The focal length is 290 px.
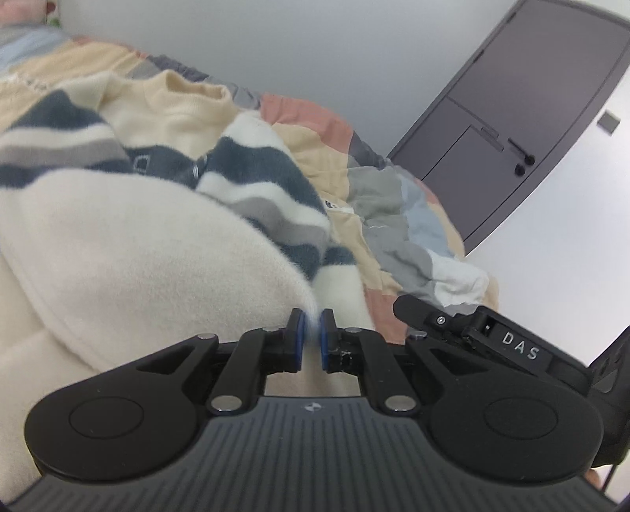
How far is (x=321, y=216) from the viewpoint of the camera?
0.318m

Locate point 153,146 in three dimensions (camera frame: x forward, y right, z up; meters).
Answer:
(0.292, -0.187, 0.117)

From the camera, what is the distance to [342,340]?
0.354 ft

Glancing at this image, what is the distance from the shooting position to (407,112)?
5.382 feet

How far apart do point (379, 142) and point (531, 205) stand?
3.557ft

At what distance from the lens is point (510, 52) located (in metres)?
1.090

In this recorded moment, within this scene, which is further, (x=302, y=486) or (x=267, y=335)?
(x=267, y=335)

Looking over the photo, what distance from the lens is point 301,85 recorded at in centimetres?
145.1

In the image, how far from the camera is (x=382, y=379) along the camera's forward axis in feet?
0.231

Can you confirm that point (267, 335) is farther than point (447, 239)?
No

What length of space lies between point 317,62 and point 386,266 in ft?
4.544

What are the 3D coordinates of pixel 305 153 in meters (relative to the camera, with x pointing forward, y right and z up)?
(0.542, -0.019, 0.177)

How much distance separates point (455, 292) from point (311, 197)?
38.8 centimetres

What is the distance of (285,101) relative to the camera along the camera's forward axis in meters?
0.629

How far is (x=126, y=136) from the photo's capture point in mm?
285

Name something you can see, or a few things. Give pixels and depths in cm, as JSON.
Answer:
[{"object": "dark grey door", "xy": [524, 130], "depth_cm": 100.5}]

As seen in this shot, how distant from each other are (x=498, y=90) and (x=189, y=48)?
1.618 meters

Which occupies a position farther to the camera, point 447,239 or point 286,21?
point 286,21
